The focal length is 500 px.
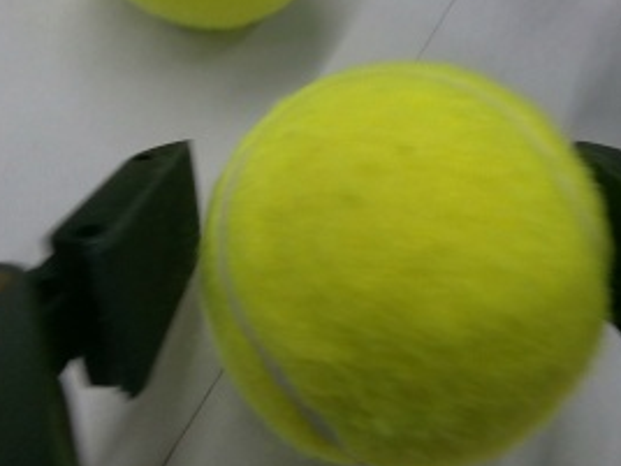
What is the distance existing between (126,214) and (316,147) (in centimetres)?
3.2

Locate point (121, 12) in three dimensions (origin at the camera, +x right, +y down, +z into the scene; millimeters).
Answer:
(-52, -61, 140)

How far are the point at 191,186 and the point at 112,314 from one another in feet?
0.109

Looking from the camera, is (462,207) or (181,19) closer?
(462,207)

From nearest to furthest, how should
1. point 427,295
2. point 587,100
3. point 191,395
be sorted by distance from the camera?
point 427,295 → point 191,395 → point 587,100

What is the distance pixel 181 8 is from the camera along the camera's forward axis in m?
0.117

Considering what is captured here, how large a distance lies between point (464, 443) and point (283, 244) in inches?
1.31

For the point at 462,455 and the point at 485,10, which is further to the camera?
the point at 485,10

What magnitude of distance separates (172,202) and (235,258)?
30 millimetres

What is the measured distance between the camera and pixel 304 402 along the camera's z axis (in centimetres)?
6.2

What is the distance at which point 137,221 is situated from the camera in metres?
0.078

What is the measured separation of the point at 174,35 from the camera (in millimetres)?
140

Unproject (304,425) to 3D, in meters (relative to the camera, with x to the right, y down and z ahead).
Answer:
(-0.001, 0.025, 0.067)

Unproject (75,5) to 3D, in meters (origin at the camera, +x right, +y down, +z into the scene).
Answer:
(-0.063, -0.062, 0.138)

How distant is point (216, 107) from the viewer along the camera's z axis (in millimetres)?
133

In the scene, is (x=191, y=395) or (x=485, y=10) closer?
(x=191, y=395)

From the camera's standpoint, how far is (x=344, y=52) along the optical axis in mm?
147

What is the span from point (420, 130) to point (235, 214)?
0.086 ft

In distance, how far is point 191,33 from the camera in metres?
0.141

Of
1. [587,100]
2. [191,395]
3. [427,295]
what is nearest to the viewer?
[427,295]

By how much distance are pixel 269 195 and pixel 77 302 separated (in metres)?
0.033

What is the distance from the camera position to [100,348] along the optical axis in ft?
0.249

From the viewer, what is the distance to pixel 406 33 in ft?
0.506
